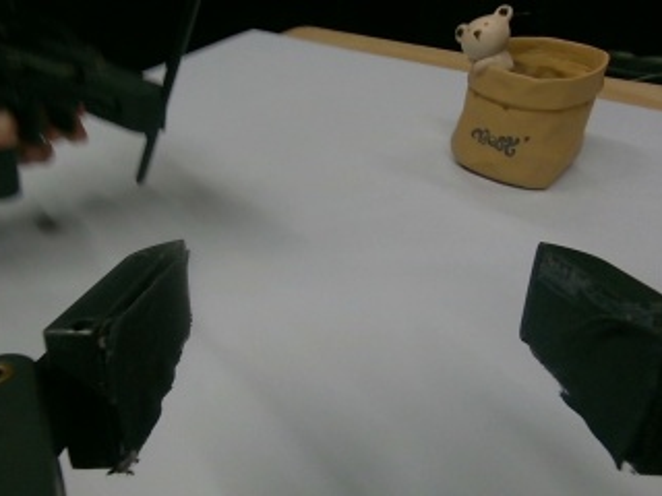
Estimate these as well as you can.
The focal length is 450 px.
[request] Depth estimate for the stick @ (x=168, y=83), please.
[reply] 22.3 centimetres
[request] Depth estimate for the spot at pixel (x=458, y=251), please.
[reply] 27.1 centimetres
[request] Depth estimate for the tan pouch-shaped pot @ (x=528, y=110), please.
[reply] 27.4 centimetres
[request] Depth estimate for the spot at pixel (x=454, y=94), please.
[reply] 43.2 centimetres
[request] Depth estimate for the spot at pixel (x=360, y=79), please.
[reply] 48.5 centimetres
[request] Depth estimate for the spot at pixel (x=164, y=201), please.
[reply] 34.7 centimetres
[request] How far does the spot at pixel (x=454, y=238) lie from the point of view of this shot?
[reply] 28.0 centimetres
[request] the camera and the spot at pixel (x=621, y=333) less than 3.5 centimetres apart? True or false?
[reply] False
